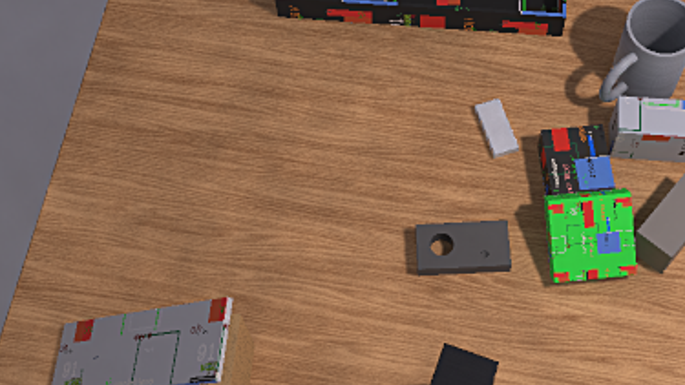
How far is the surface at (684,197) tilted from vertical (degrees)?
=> 90
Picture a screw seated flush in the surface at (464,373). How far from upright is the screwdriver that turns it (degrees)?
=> 0
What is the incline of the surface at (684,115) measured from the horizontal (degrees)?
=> 0
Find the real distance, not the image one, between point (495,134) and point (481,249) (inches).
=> 5
